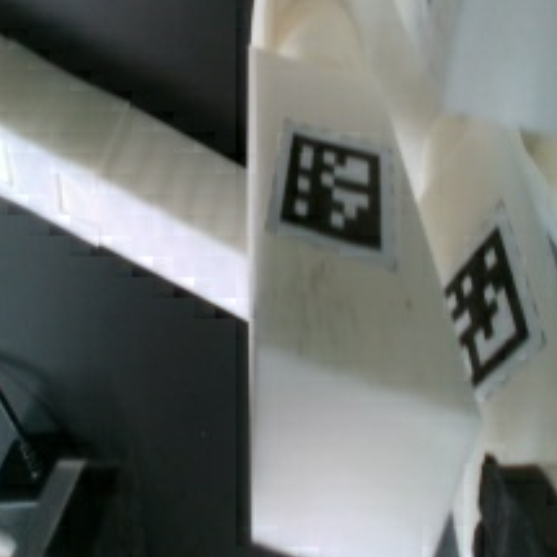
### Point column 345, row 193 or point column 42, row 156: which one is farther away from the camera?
point column 42, row 156

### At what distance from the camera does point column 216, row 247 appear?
about 15.6 cm

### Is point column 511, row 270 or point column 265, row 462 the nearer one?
point column 265, row 462

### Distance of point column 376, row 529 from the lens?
about 7.9 cm

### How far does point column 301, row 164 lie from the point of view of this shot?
about 8.9 cm

